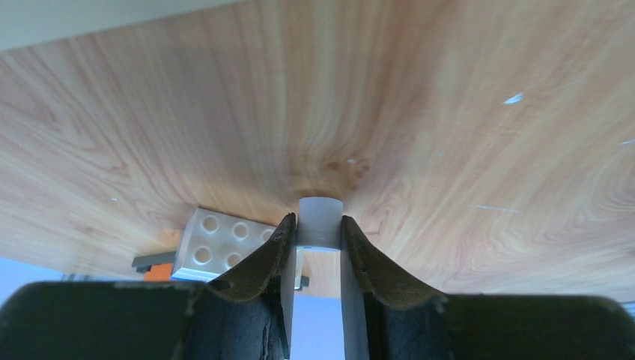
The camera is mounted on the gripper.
> Can you estimate how far the surface at (112, 333) is from the surface at (349, 90) (cm)?
approx. 6.7cm
> Which is nearer in depth, the surface at (349, 90) or the surface at (112, 333)?
the surface at (112, 333)
> Which is nearest the camera out of the surface at (606, 97) and the surface at (508, 199)?
the surface at (606, 97)
> Can you tell me which is farther away, the surface at (492, 107) or the surface at (336, 182)?
the surface at (336, 182)
> Looking at this photo, what's the depth of the surface at (346, 89) (cm)?
approx. 7.9cm
